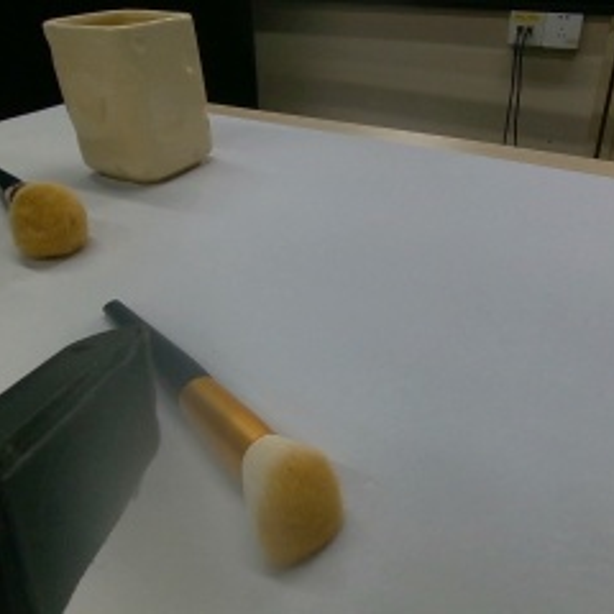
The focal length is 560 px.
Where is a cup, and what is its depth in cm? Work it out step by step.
Location: (131, 88)
Edge pixels: (67, 106), (203, 84)
Apparent span = √((203 - 67)² + (106 - 84)²) = 138 px
Real span ≈ 9.8 cm
Depth = focal length · real span / apparent span = 560 · 9.8 / 138 = 39.8 cm
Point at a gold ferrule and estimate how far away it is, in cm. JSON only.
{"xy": [241, 448], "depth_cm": 17.8}
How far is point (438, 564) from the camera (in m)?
0.162
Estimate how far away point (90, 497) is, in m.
0.070
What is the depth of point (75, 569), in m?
0.069
